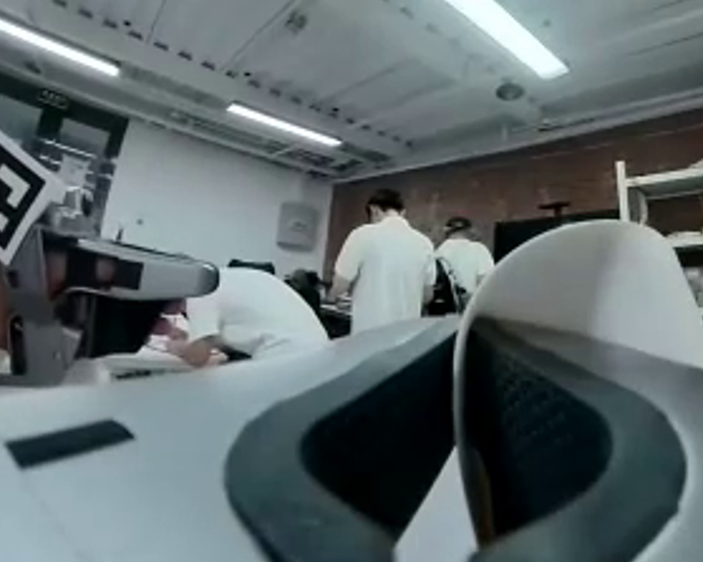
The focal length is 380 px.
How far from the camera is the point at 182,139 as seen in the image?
4500 millimetres

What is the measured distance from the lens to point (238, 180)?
4.936 m

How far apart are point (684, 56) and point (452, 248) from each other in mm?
2273

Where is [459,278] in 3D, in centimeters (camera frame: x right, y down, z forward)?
(62.1, 0.4, 222.4)

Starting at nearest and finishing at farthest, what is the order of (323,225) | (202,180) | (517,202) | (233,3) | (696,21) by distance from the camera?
(696,21) < (233,3) < (517,202) < (202,180) < (323,225)

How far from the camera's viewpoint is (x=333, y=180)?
555.7 centimetres

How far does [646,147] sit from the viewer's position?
88.36 inches

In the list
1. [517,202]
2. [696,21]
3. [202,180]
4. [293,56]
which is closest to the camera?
[696,21]

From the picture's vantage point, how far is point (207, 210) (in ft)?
15.850

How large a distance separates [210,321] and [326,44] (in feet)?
6.926

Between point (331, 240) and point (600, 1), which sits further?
point (331, 240)

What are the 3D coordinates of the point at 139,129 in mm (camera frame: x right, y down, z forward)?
(-2588, -1556, 4251)

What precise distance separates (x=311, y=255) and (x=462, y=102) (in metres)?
3.184

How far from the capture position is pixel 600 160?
101.56 inches

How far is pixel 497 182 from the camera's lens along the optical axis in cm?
347.1

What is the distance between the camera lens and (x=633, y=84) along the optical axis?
7.313 feet

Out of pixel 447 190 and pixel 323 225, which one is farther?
pixel 323 225

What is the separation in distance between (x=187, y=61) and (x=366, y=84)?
5.528ft

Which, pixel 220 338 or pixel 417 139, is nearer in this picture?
pixel 220 338

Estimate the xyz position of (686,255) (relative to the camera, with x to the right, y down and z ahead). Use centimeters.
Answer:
(227.5, 1.4, 203.7)

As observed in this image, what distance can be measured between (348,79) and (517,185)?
1.881 m

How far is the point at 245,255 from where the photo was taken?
518.6 centimetres

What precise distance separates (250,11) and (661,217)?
3.397 metres
